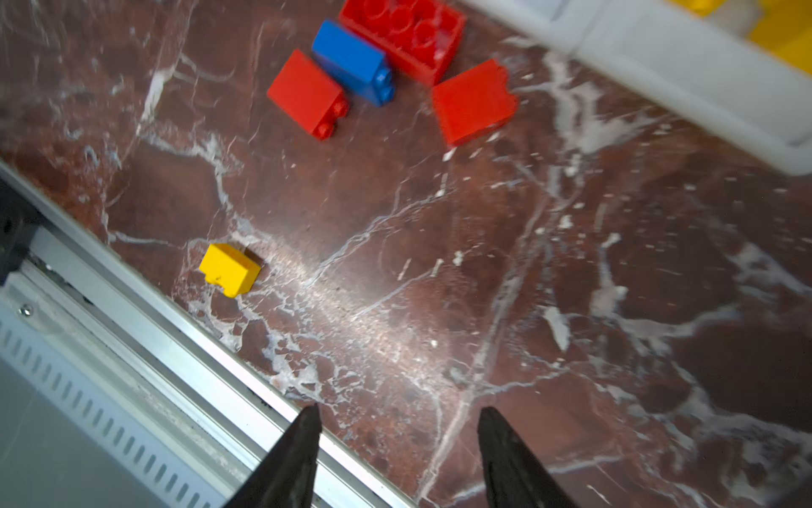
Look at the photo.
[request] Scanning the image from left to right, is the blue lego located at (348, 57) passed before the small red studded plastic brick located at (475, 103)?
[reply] Yes
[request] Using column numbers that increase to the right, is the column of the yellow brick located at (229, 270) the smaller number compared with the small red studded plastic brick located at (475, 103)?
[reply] Yes
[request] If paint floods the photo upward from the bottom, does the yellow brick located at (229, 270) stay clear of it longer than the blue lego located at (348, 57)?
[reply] No
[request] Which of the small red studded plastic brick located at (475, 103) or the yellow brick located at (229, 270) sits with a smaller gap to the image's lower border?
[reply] The yellow brick
